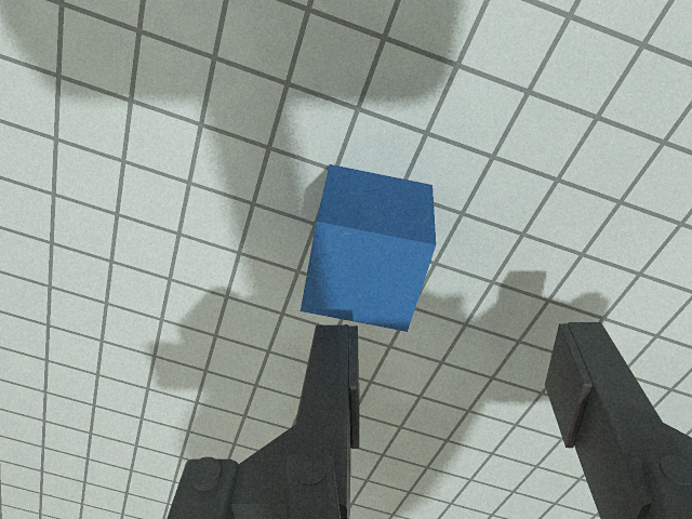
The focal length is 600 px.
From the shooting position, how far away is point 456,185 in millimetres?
127

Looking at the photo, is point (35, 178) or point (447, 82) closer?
point (447, 82)

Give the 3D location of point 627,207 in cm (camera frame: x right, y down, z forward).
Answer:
(5.9, -1.1, 12.7)

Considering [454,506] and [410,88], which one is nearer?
[410,88]

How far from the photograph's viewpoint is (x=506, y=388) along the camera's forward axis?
6.39 inches

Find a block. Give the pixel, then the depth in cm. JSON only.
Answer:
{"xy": [370, 249], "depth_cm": 11.2}

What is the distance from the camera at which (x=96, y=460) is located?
199mm

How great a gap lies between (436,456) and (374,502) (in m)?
0.032

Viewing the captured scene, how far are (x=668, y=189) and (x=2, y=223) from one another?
0.149m

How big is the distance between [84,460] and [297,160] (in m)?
0.137

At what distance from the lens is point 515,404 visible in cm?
16.6

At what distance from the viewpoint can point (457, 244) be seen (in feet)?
0.447

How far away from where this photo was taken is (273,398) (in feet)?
0.567

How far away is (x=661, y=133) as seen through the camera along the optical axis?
0.117 m

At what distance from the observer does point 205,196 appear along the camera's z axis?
0.440ft

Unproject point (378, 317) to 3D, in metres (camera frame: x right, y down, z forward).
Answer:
(0.007, 0.012, 0.121)

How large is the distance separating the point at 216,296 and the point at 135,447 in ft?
0.242

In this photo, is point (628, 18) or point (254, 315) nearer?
point (628, 18)
